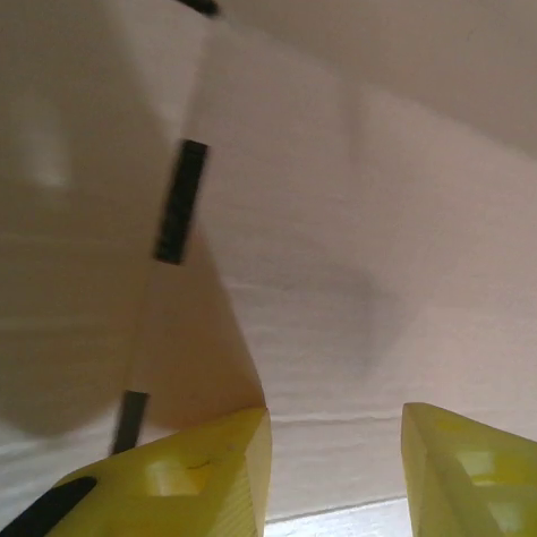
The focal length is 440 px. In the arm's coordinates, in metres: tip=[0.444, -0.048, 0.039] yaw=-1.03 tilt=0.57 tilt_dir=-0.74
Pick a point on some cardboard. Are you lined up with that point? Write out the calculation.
Cardboard: pixel (416, 244)
Going straight down, the gripper lands at: (298, 387)
Error right in the picture ~ 0.033 m
Error up in the picture ~ 0.033 m
Picture right, in the arm's axes = (cos(yaw), sin(yaw)) = (cos(-1.03), sin(-1.03)) = (0.515, -0.857)
Picture up, in the arm's axes = (-sin(yaw), cos(yaw)) = (0.857, 0.515)
Move = error right * picture right + error up * picture up = 0.033 * (0.515, -0.857) + 0.033 * (0.857, 0.515) = (0.045, -0.011) m
Target = tip + move = (0.444, -0.048) + (0.045, -0.011) = (0.489, -0.059) m
Length of the move = sqrt(0.045**2 + (-0.011)**2) = 0.046 m
Lined up (within 0.02 m)? 0.046 >= 0.02, so no
